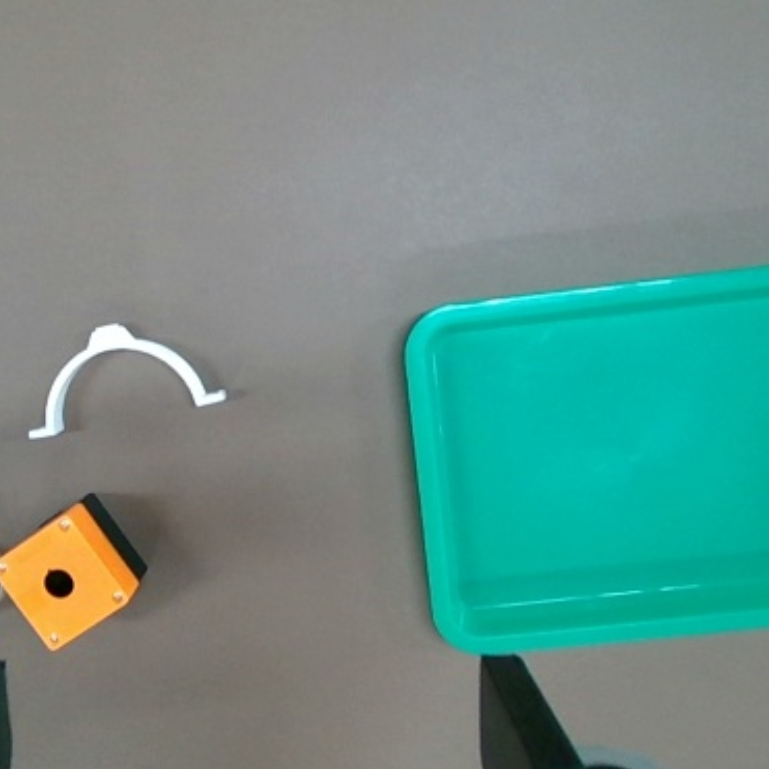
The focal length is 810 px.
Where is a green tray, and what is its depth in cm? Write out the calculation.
Location: (653, 454)
Edge pixels: (638, 282), (675, 634)
Apparent span = √((675 - 638)² + (634 - 282)²) = 354 px
Physical span ≈ 26.3 cm
Distance = focal length × physical span / apparent span = 810 × 26.3 / 354 = 60.2 cm
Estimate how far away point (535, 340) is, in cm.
59.5
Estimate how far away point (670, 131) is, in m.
0.57
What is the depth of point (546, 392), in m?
0.60
